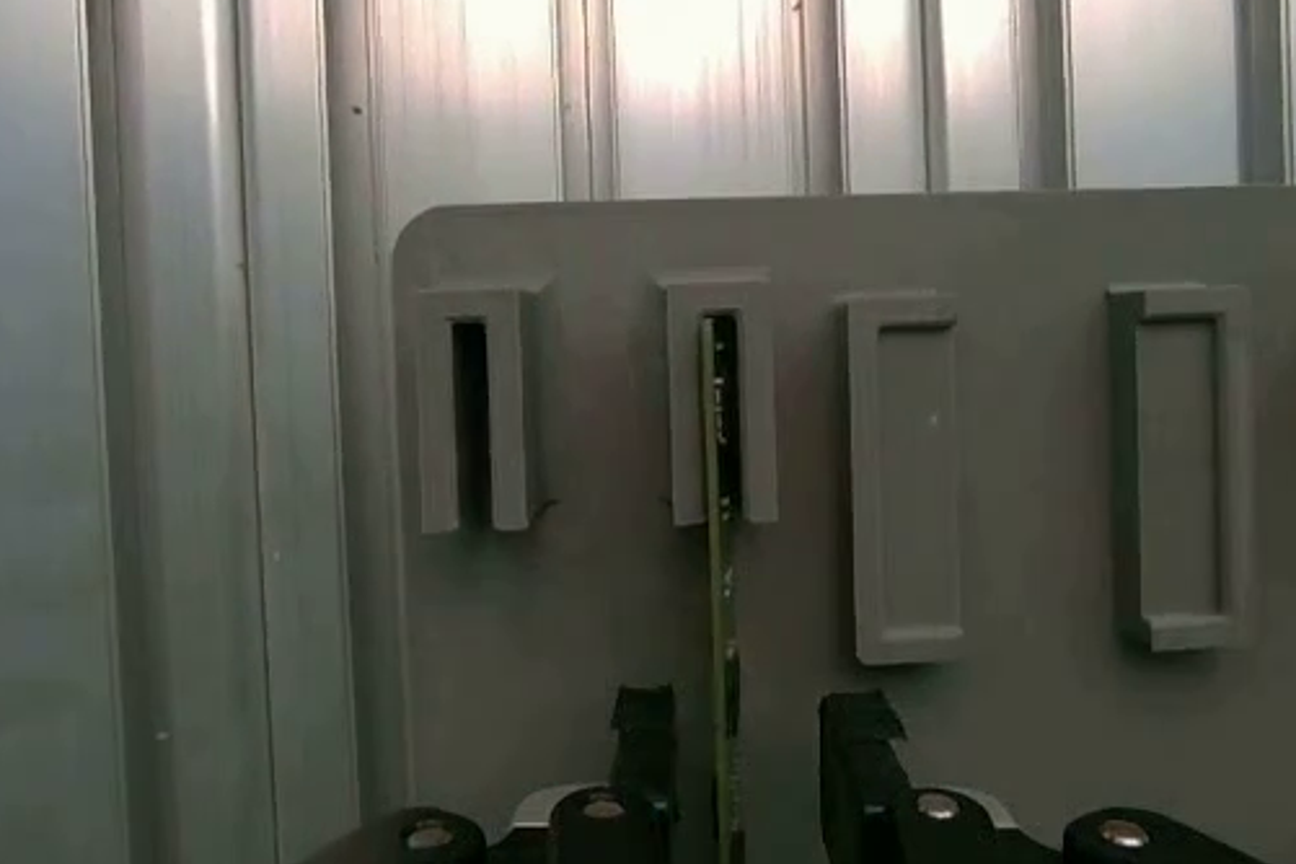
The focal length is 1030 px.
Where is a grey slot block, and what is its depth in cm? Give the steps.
Pixel: (1180, 363)
Opposite edges: (1178, 287), (1187, 651)
Apparent size = √((1187 − 1178)² + (651 − 287)²) = 364 px
Real size ≈ 5.8 cm
Distance from the camera = focal length × real size / apparent size = 1030 × 5.8 / 364 = 16.4 cm
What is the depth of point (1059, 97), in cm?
18.0
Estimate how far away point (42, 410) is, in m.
0.174
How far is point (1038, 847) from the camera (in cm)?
10.8
